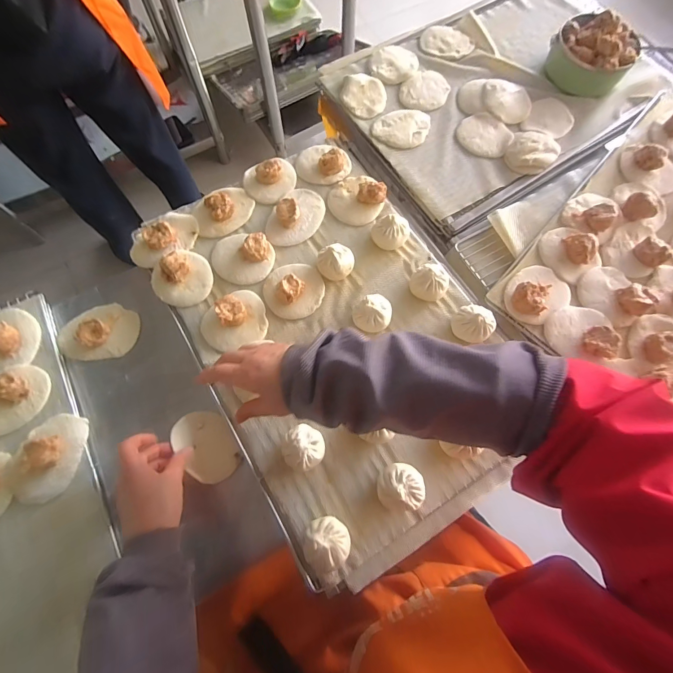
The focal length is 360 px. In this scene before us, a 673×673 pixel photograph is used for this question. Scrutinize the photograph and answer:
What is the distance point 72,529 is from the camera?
474mm

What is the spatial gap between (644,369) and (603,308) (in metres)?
0.099

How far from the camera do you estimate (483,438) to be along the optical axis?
312 millimetres

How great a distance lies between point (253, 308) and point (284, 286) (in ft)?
0.204

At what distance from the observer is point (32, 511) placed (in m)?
0.465

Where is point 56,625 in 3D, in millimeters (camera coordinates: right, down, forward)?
(-348, 359, 446)

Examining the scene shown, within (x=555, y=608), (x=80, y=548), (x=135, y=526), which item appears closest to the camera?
(x=555, y=608)

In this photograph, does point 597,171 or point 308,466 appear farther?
point 597,171

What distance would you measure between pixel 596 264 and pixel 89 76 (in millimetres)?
1062

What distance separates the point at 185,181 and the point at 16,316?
79.3 centimetres

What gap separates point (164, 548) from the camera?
14.53 inches

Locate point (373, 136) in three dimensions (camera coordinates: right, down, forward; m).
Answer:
(0.065, -0.354, 0.635)

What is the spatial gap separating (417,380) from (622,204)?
543 millimetres

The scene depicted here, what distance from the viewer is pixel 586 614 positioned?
0.216m

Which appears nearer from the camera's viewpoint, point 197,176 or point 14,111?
point 14,111

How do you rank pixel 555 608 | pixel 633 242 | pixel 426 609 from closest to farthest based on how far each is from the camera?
pixel 555 608 < pixel 426 609 < pixel 633 242

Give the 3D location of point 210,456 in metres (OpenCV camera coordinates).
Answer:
(-0.183, 0.174, 0.522)

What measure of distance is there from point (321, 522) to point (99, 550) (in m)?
0.313

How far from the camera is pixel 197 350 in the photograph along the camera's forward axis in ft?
1.716

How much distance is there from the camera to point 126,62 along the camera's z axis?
0.844 meters

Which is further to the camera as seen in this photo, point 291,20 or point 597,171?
point 291,20

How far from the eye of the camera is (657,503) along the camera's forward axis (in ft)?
0.667

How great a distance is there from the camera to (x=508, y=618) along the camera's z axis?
252 mm
